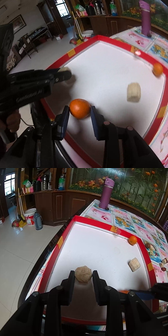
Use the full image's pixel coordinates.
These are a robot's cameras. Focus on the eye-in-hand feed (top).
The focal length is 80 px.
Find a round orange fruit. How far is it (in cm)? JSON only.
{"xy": [79, 108], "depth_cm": 11.3}
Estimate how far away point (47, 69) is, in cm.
19.2
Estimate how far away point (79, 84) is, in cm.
16.7
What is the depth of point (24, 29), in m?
2.597
